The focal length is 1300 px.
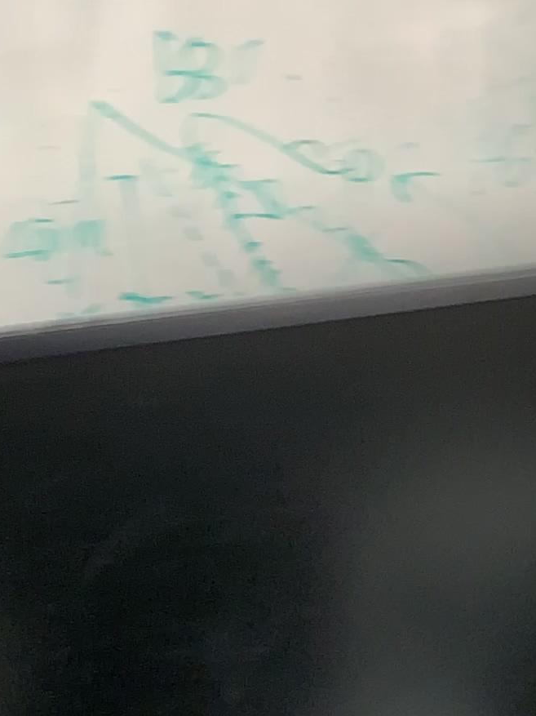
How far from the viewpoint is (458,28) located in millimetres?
918

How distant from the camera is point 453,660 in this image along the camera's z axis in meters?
0.93

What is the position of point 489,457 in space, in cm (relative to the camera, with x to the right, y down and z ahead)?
(15, 7, 88)

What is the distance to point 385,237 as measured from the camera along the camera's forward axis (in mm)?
976

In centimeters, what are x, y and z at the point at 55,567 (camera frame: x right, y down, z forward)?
(-13, 13, 83)

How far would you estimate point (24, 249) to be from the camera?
101 cm

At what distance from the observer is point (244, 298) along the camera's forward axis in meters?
0.81

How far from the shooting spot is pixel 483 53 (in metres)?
0.92

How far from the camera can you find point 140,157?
0.97 metres

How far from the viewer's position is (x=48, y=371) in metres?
0.78

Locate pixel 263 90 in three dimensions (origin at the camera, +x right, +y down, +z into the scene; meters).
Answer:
(0.00, -0.20, 0.95)

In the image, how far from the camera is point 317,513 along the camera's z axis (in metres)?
0.86
